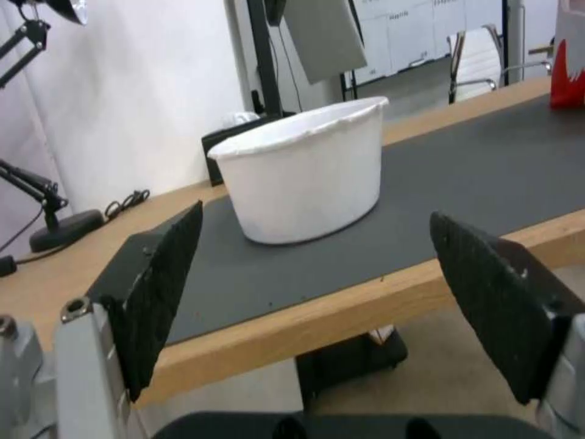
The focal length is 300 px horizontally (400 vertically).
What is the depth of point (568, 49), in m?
0.478
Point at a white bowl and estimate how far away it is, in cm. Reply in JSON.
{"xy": [301, 172], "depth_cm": 29.3}
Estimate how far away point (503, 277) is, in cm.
8.4
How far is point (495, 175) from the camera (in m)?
0.351
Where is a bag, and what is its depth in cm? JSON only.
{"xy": [567, 83], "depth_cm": 49.7}
